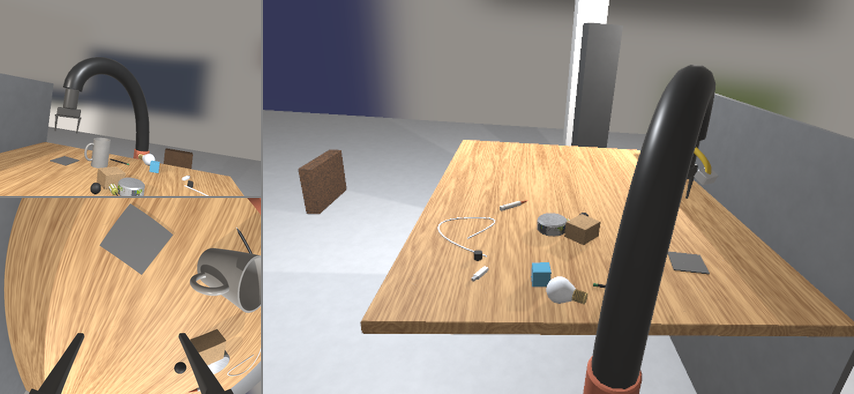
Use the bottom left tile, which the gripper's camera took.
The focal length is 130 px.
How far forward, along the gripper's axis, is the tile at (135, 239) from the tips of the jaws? 5.4 in more.
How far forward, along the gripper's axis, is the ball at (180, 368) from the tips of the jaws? 4.5 in more.
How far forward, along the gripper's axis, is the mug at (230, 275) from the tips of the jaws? 1.6 in more.
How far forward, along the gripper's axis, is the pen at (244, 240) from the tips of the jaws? 4.9 in more.
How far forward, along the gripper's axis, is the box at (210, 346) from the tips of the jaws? 3.7 in more.
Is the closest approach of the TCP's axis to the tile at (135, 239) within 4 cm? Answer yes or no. no
